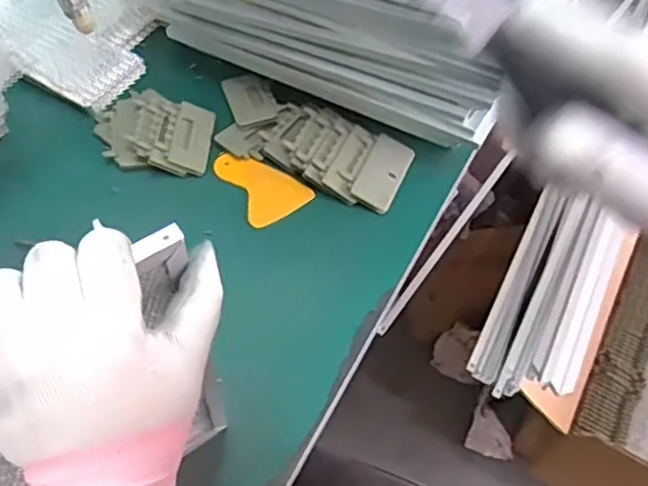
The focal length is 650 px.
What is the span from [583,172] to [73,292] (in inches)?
8.30

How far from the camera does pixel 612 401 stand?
1.018 meters

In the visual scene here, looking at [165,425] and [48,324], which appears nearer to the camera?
[48,324]

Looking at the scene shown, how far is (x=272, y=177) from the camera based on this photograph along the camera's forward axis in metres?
0.644

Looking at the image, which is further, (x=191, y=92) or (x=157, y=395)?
(x=191, y=92)

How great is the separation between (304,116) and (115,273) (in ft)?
1.435

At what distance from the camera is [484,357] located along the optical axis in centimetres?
80.3

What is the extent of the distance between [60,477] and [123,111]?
476mm

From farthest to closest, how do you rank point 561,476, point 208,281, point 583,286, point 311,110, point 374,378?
1. point 374,378
2. point 561,476
3. point 583,286
4. point 311,110
5. point 208,281

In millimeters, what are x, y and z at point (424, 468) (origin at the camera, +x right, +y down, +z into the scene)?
(187, 429, 1265)

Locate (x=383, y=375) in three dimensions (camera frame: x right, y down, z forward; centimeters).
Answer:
(11.8, 26.6, 133.0)

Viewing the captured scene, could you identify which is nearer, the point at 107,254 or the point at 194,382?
the point at 107,254

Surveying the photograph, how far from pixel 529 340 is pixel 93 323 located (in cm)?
60.0

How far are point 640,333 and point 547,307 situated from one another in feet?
1.345

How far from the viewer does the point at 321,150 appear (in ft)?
2.128

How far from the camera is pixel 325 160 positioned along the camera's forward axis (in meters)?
0.642

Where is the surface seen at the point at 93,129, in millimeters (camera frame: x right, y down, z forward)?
(-249, -123, 674)

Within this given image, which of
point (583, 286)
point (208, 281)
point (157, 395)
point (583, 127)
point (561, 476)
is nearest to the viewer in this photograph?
point (583, 127)

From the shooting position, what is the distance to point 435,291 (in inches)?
49.28

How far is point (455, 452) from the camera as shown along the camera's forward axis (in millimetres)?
1266

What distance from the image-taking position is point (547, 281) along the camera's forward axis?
2.531ft

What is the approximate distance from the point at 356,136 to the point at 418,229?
11.3cm

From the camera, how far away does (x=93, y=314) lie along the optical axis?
26.3cm
